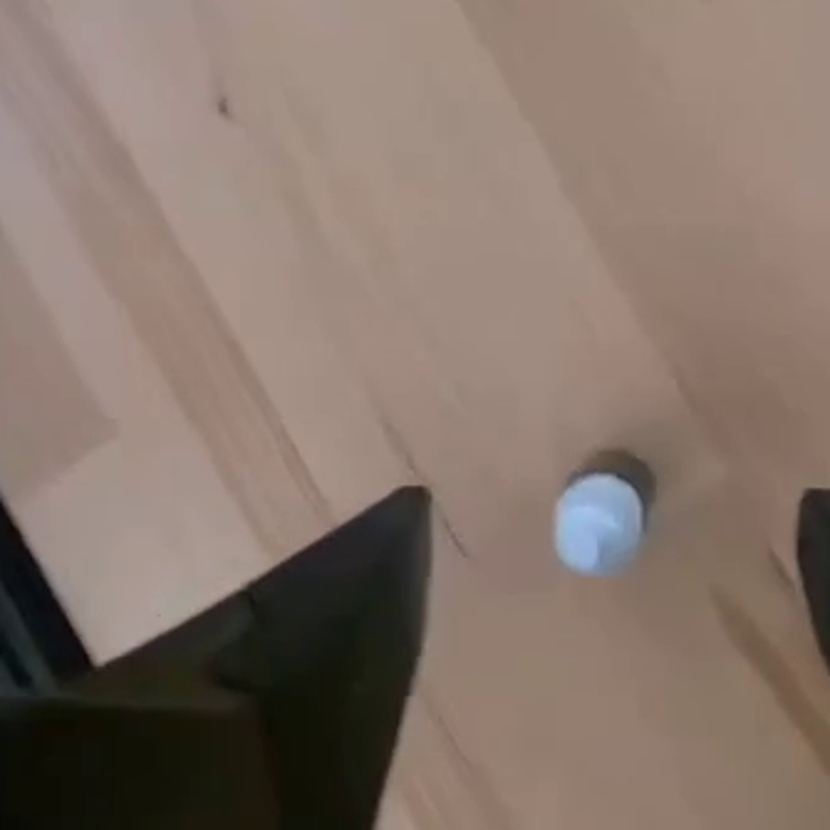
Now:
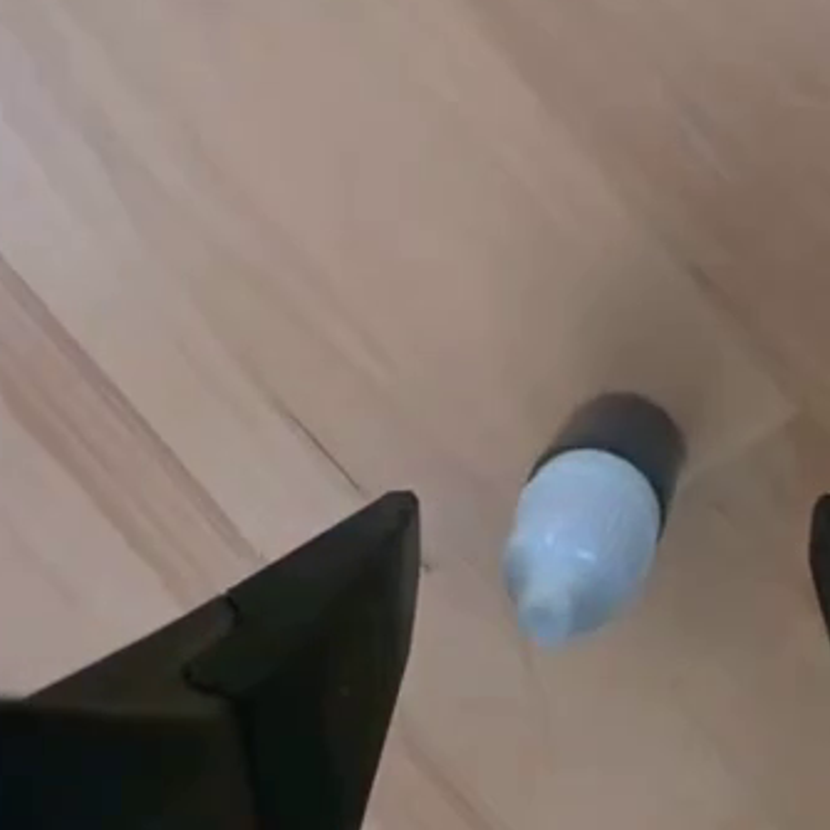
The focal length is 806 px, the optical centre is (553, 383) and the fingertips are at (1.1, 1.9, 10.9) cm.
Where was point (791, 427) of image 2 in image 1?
[723, 484]
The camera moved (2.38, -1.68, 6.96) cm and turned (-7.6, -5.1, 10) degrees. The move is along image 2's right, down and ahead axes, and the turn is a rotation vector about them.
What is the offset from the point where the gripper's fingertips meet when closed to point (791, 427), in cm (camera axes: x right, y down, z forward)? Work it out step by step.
In image 1: (723, 484)
Lens distortion: small
Without the rotation = (723, 484) rotated by (7.6, 5.1, -10) degrees = (804, 340)
Shift in y = 340 − 427 = -87 px
Pixels from centre = 340 − 383 = -43 px
Depth = (focal length × move down − pixels from centre × move ahead) / shift = (806 × (-1.68) − (-43) × 6.96) / (-87) = (-1354.08 − (-299.28)) / (-87) = -1054.8 / (-87) = 12.1 cm
Right of the camera = (x − centre x) × depth / focal length = (791 − 553) × 12.1 / 806 = 3.6 cm
Down from the camera = (y − centre y) × depth / focal length = (427 − 383) × 12.1 / 806 = 0.7 cm
Offset = (right, down, depth) − fingertips = (3.6, 0.7, 12.1) − (1.1, 1.9, 10.9) = (2.5, -1.2, 1.2) cm
Between the fingers? no
